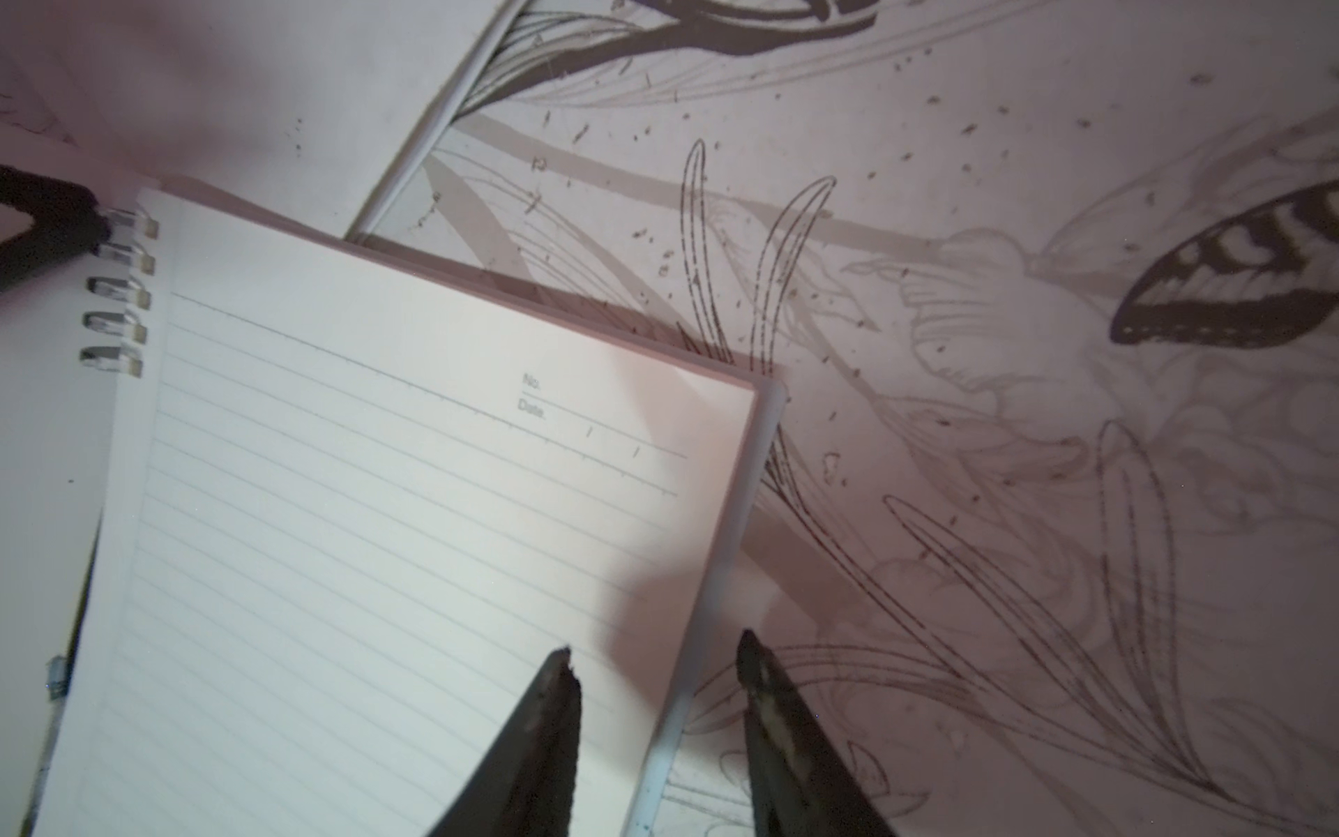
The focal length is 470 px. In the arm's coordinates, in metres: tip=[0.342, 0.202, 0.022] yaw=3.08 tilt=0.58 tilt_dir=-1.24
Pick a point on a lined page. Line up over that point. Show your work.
Lined page: at (420, 486)
Where the gripper would land: (672, 656)
Offset right in the picture ~ -0.064 m
Offset up in the picture ~ 0.034 m
Picture right, in the arm's axes = (cos(yaw), sin(yaw)) = (cos(3.08), sin(3.08)) = (-0.998, 0.062)
Picture up, in the arm's axes = (-sin(yaw), cos(yaw)) = (-0.062, -0.998)
Move = offset right * picture right + offset up * picture up = -0.064 * (-0.998, 0.062) + 0.034 * (-0.062, -0.998) = (0.062, -0.038) m
New position = tip + move = (0.342, 0.202) + (0.062, -0.038) = (0.404, 0.164) m
Length of the move = sqrt(0.062**2 + (-0.038)**2) = 0.073 m
Lined up before the move (within 0.02 m)? 0.073 >= 0.02, so no
